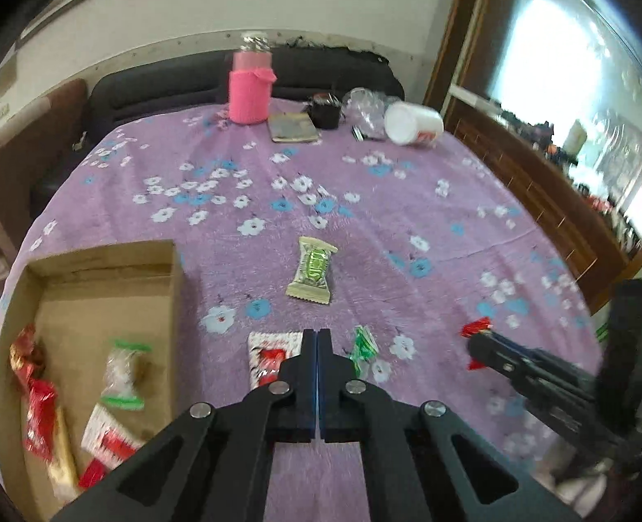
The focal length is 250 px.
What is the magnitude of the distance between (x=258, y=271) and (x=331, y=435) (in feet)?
0.542

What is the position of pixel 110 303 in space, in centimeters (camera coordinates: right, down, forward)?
(-18.4, 3.6, 16.2)

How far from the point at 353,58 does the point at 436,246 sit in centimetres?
139.8

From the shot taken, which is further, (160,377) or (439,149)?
(439,149)

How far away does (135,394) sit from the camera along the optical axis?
4.52 inches

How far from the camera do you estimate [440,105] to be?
4.056 feet

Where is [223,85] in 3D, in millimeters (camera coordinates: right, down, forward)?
(-494, -909, 1000)

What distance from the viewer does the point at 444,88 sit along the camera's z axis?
3.789ft

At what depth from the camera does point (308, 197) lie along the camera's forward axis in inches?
11.03

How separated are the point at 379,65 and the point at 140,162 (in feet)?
4.708

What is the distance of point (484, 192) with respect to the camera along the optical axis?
39.5 centimetres

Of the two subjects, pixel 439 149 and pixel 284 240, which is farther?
pixel 439 149

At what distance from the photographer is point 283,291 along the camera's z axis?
205 mm

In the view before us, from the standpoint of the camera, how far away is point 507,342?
0.151m

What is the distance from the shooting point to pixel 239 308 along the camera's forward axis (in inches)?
7.42

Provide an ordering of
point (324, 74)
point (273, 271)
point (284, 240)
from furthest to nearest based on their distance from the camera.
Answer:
point (324, 74)
point (284, 240)
point (273, 271)

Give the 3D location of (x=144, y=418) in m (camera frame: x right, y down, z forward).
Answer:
(-0.122, 0.108, 0.116)

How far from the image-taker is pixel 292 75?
3.472 feet

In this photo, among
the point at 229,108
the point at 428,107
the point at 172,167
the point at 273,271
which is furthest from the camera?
the point at 428,107

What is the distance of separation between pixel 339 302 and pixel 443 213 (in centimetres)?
22.1

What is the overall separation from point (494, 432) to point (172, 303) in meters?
0.280

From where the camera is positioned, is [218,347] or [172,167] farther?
[172,167]

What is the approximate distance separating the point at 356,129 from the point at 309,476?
1.700 ft
